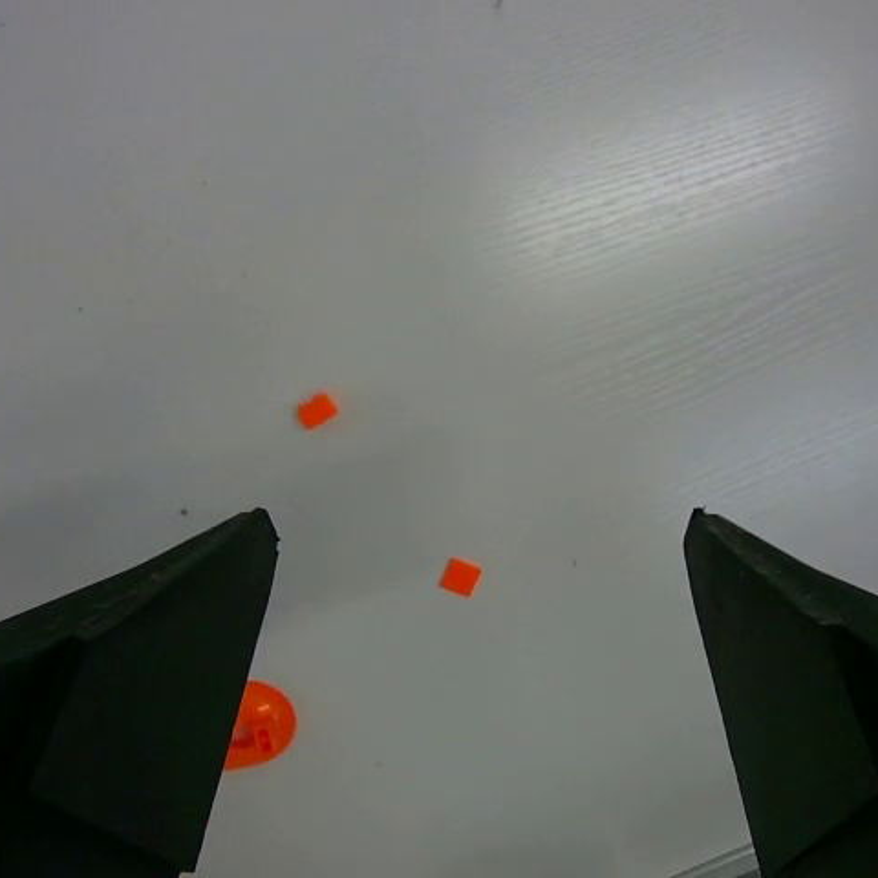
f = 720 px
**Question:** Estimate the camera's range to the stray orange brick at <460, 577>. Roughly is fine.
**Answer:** 36 cm

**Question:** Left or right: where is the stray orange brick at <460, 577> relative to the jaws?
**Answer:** left

